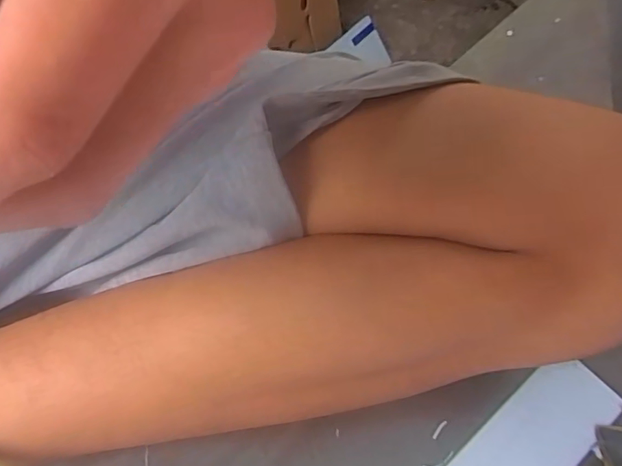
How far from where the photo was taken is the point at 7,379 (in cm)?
22.9

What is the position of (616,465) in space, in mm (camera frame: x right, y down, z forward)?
(175, 137, 319)

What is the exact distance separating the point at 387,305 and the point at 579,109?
0.13 m

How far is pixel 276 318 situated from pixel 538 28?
0.46 m

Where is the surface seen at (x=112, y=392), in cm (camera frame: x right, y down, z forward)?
(-9.5, 7.6, 23.0)

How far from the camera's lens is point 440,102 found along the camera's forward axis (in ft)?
0.90

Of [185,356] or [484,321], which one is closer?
[185,356]

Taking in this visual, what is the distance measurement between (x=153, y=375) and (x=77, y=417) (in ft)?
0.14

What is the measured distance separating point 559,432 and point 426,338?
138mm

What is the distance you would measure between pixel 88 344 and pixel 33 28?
0.655 feet

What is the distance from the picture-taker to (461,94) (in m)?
0.28

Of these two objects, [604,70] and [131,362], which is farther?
[604,70]

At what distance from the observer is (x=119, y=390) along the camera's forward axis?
0.754 feet

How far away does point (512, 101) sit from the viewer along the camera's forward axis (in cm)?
27.5

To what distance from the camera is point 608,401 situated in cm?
34.4

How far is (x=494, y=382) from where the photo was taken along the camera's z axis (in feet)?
1.13

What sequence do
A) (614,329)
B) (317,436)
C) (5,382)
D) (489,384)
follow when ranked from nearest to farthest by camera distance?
(5,382), (614,329), (317,436), (489,384)

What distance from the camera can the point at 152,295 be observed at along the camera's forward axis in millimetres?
250

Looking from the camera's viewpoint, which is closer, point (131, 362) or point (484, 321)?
point (131, 362)

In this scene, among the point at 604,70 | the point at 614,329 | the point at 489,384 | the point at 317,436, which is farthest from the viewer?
the point at 604,70

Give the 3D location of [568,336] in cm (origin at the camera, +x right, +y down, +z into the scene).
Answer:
(12.1, 5.2, 26.8)

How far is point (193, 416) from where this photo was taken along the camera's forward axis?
0.795 feet

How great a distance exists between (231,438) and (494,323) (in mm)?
154
